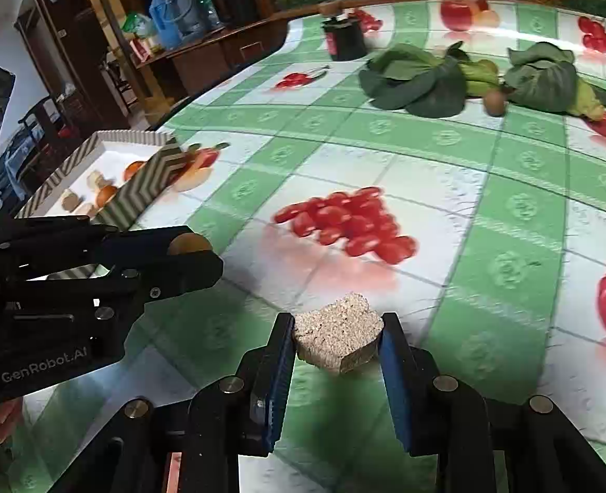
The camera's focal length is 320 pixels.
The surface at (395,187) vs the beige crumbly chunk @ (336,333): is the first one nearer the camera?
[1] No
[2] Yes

[1]

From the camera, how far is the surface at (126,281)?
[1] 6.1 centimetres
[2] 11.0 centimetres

[2]

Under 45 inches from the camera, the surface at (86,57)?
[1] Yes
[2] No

[2]

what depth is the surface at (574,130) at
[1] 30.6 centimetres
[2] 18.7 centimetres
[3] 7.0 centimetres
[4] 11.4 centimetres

[2]

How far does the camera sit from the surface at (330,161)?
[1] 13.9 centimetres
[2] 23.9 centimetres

[2]

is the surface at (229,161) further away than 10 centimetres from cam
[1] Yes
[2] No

[1]

